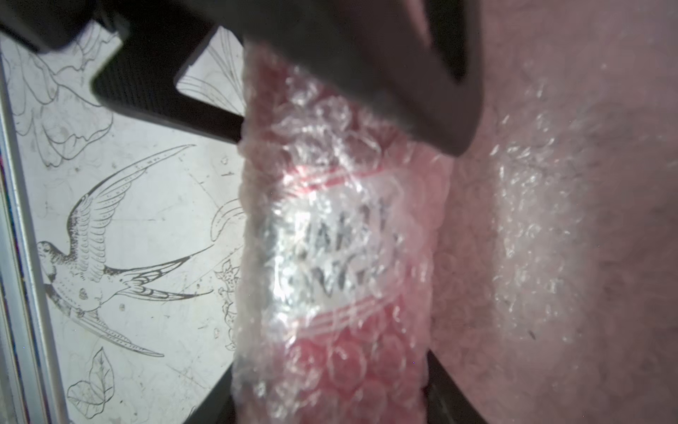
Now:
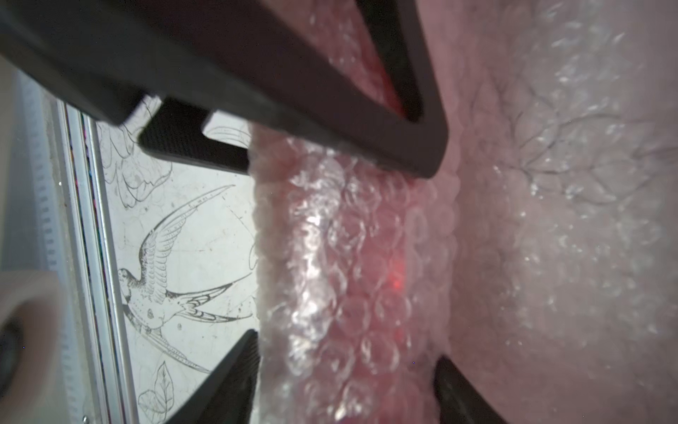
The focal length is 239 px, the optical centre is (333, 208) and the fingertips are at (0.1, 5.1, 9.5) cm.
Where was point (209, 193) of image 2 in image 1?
[163, 153]
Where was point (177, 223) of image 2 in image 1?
[120, 187]
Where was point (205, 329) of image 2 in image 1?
[155, 308]
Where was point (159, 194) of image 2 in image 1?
[95, 152]
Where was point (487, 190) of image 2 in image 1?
[476, 174]
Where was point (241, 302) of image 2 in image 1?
[200, 277]
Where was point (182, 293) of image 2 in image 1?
[125, 269]
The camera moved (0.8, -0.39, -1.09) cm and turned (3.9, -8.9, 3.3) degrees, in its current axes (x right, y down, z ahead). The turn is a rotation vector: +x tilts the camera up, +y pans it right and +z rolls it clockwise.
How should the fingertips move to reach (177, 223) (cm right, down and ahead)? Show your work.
Same point in image 1: (120, 187)
Lens distortion: small
With the camera's turn undone = (120, 187) rotated by (-3.9, 8.9, -3.3) degrees = (179, 215)
Shift in y = 215 - 223 = -8 px, too small to triangulate
Estimated depth ≈ 17.9 cm
Right of the camera = (x - centre x) · depth / focal length = (177 - 333) · 17.9 / 239 = -11.7 cm
Down from the camera = (y - centre y) · depth / focal length = (223 - 208) · 17.9 / 239 = 1.1 cm
Offset = (right, down, depth) - fingertips = (-11.7, 1.1, 17.9) - (0.1, 5.1, 9.5) = (-11.8, -4.0, 8.4) cm
Would closing now pinch that exact spot? no
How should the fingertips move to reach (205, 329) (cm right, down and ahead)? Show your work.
Same point in image 1: (155, 308)
Lens distortion: small
With the camera's turn undone = (155, 308) rotated by (-3.9, 8.9, -3.3) degrees = (209, 326)
Shift in x = 209 - 205 = 4 px, too small to triangulate
Estimated depth ≈ 17.4 cm
Right of the camera ≈ -9.4 cm
Down from the camera ≈ 8.3 cm
Offset = (right, down, depth) - fingertips = (-9.4, 8.3, 17.4) - (0.1, 5.1, 9.5) = (-9.5, 3.2, 7.9) cm
Would closing now pinch that exact spot? no
